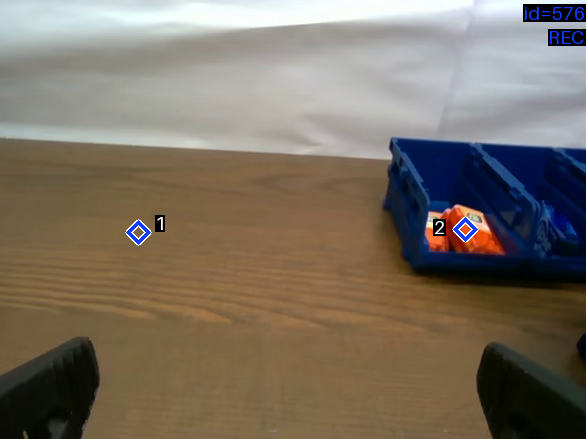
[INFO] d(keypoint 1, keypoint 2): 0.329 m
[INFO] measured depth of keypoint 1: 0.413 m
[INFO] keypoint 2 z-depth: 0.381 m
